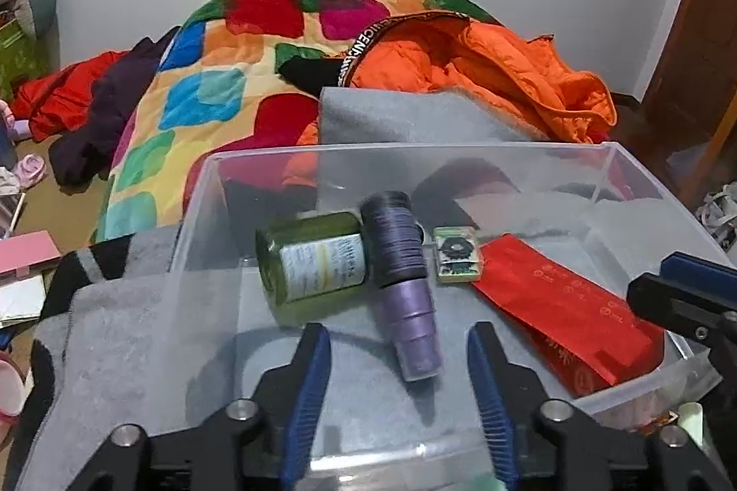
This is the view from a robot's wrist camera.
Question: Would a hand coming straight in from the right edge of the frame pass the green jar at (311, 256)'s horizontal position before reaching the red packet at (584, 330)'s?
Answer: No.

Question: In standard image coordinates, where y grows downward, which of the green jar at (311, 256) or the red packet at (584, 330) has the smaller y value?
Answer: The green jar.

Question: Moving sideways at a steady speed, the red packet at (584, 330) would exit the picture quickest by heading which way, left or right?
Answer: Right.

